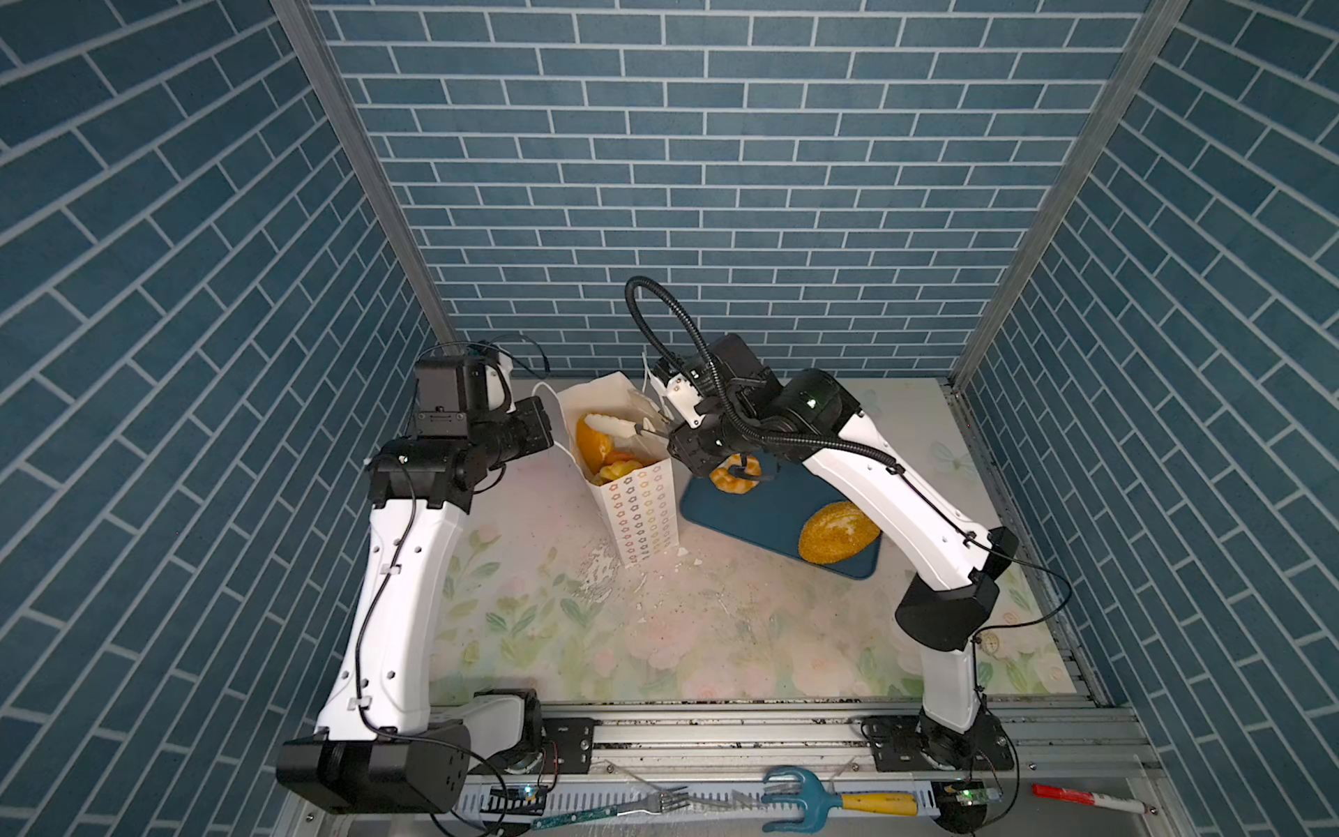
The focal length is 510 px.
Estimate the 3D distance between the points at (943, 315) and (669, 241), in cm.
62.9
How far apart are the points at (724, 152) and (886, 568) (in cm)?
78.9
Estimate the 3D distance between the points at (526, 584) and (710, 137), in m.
0.836
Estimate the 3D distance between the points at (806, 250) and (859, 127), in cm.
22.9
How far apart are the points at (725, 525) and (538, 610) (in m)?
0.369
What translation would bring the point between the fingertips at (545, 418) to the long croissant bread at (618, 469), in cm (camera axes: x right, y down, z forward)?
9.2, 7.8, 8.7
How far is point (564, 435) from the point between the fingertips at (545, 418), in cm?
7.3
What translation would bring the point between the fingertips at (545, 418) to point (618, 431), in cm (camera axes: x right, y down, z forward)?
10.0, 1.8, 2.8
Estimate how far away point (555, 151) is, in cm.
87.9
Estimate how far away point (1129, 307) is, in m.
0.791
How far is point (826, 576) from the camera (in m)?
0.912
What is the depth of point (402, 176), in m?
0.916
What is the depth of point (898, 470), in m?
0.467
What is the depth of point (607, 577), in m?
0.926
